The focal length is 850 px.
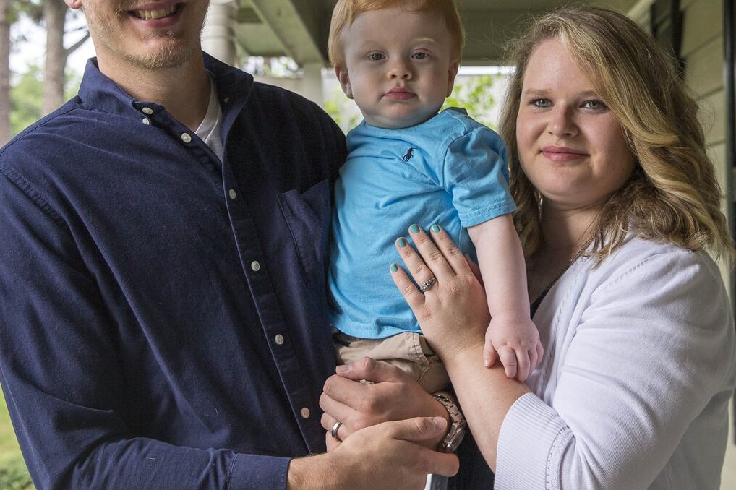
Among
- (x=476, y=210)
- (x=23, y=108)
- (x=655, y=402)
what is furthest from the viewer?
(x=23, y=108)

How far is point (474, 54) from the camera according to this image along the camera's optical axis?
25.1ft

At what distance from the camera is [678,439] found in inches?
48.1

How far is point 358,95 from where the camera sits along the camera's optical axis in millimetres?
1618

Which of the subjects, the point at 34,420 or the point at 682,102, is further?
the point at 682,102

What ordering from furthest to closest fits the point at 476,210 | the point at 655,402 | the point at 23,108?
1. the point at 23,108
2. the point at 476,210
3. the point at 655,402

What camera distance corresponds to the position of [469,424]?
136cm

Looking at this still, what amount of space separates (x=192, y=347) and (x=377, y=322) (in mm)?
325

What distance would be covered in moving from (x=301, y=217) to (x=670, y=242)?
2.01ft

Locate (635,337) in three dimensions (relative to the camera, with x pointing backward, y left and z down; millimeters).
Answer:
(-1221, -385, 133)

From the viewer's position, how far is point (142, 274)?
1.29 m

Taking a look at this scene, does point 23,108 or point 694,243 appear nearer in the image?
point 694,243

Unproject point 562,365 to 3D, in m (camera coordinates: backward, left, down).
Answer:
(-1.32, -0.30, 0.19)

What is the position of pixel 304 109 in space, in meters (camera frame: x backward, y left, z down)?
(-1.68, 0.13, -0.27)

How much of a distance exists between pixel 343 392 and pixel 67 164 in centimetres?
55

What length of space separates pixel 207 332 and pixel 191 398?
102 mm

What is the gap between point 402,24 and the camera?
1567 mm

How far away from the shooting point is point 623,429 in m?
1.17

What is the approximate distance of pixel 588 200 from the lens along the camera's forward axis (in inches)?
58.0

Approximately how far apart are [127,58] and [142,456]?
0.62m

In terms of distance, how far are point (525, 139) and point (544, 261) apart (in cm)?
26

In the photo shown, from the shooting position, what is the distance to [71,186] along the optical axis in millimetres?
1275
